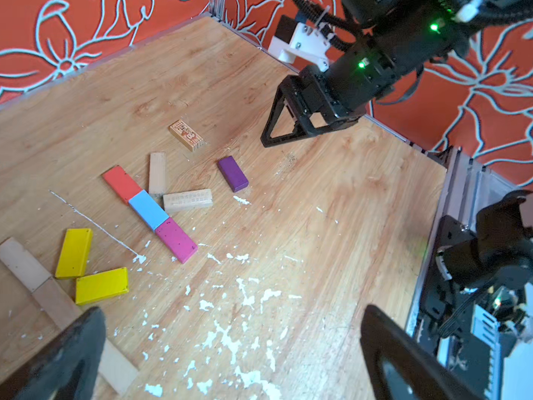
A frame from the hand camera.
> If this image loads line by line from the top down, which of the small dark purple block at (230,169) or the yellow block at (97,287) appears on screen first?
[a] the yellow block [b] the small dark purple block
[b]
> Does hugging the left side of the frame give less or more clearance from the pink block at (169,232) than hugging the right side?
[a] more [b] less
[b]
> If a vertical crop line were drawn between the small dark purple block at (230,169) and the yellow block at (97,287), which side, right or left, should you keep to retain the yellow block at (97,287)?
[a] left [b] right
[a]
> Which vertical rule-of-thirds line is the pink block at (169,232) nearer to: right or left?
[a] left [b] right
[a]
> Hauling the yellow block at (97,287) over to the small dark purple block at (230,169), which side of the yellow block at (97,287) is the leading side, right or left?
[a] left [b] right
[b]
